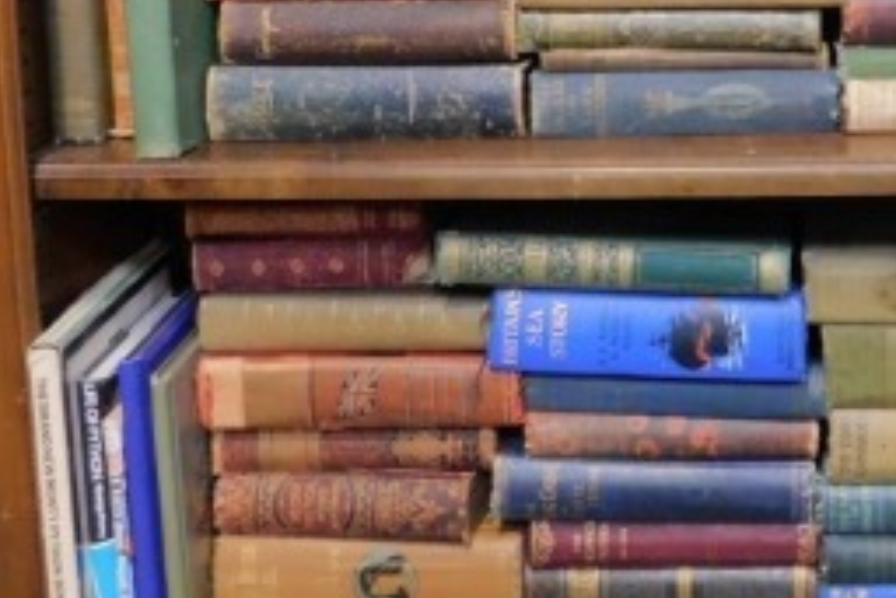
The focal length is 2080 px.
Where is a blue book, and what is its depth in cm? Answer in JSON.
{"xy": [152, 540], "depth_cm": 122.7}
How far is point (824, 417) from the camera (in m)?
1.287
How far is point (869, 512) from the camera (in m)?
1.284
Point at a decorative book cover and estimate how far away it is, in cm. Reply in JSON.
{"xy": [649, 333], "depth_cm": 126.0}
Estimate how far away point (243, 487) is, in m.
1.281
